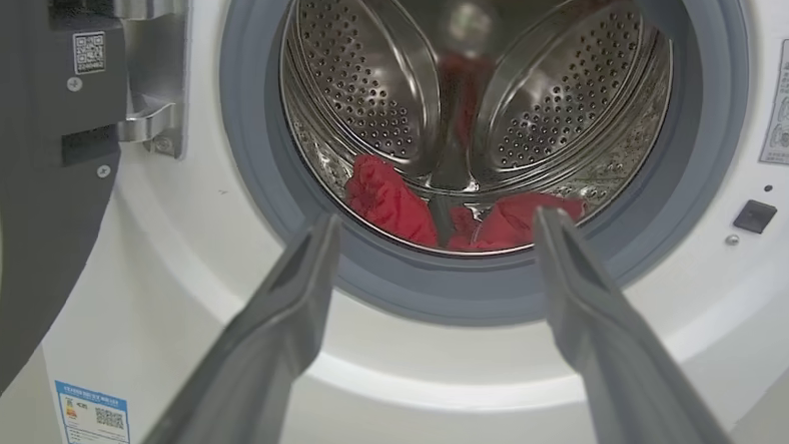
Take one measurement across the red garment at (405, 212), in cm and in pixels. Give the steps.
Real size ≈ 12.6 cm
Edge pixels: (352, 173), (436, 236)
Size in the image = √((436 - 352)² + (236 - 173)²) = 105 px
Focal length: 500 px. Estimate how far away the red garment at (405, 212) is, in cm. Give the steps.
Distance = focal length × real size / size in the image = 500 × 12.6 / 105 = 60.0 cm
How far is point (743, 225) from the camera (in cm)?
36.2
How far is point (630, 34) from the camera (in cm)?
68.8
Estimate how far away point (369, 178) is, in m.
0.582
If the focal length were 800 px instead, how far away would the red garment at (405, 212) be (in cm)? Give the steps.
Distance = focal length × real size / size in the image = 800 × 12.6 / 105 = 96.0 cm
